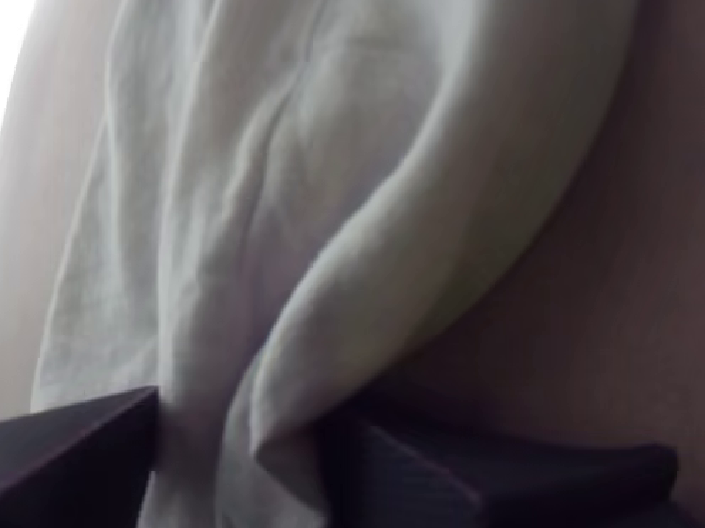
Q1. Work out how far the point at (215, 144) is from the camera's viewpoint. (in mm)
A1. 107 millimeters

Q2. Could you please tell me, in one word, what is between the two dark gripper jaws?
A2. Cloth

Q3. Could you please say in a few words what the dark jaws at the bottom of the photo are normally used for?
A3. Gripping and holding objects

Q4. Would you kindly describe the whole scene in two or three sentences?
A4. A pale, plain piece of fabric hangs in soft folds and is gathered together between two dark gripper jaws at the bottom of the view. Behind it is a plain brownish surface, with a bright area in the upper left corner. The picture is slightly blurry and dimly lit.

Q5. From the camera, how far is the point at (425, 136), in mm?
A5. 81 millimeters

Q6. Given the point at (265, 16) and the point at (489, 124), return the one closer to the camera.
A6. the point at (489, 124)

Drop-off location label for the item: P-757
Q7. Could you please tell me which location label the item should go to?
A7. P-757

